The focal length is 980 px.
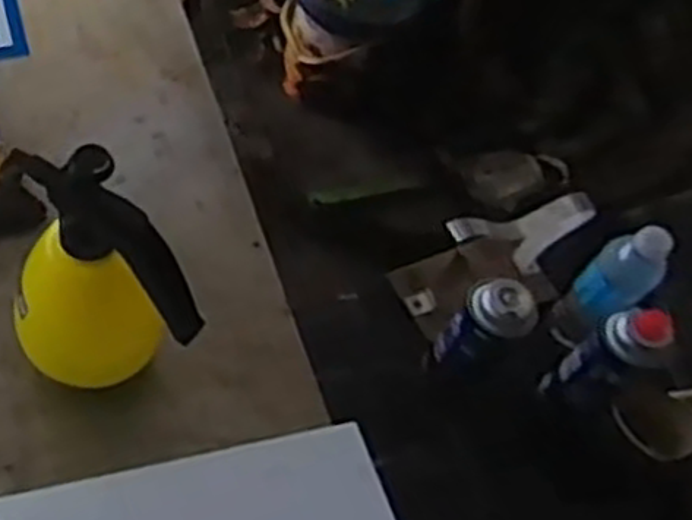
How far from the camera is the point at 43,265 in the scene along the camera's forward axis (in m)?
0.80

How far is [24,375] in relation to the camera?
3.012ft

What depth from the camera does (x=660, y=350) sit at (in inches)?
43.17

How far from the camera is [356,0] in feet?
5.78

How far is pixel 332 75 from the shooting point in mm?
1829

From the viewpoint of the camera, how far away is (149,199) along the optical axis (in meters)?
1.06

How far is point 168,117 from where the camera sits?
3.614 ft

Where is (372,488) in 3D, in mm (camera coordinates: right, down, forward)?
(15, 204, 929)

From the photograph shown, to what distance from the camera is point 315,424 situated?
96.2 cm

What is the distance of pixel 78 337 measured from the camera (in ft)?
2.78
